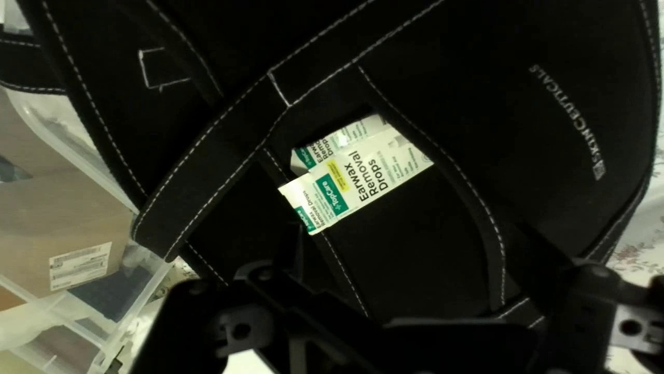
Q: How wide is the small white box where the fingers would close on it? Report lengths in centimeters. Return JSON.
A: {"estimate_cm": 4.1}
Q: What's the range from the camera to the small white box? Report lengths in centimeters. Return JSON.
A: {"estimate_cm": 25.0}
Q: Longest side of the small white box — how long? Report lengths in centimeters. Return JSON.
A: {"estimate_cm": 8.8}
